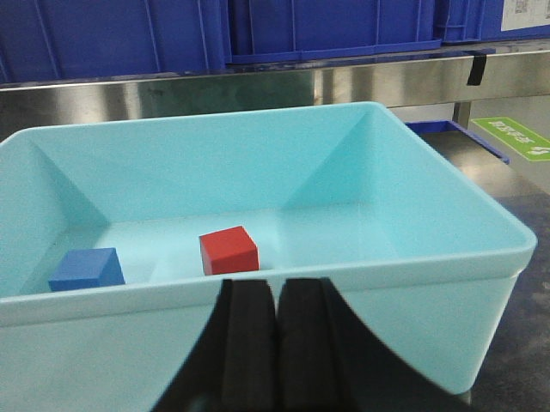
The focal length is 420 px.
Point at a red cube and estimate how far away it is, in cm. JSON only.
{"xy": [228, 251], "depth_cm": 30.0}
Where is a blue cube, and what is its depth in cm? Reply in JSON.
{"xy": [87, 269], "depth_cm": 28.8}
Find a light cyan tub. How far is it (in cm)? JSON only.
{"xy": [447, 257], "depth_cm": 18.9}
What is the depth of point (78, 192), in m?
0.397
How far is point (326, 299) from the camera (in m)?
0.101
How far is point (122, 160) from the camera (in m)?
0.387
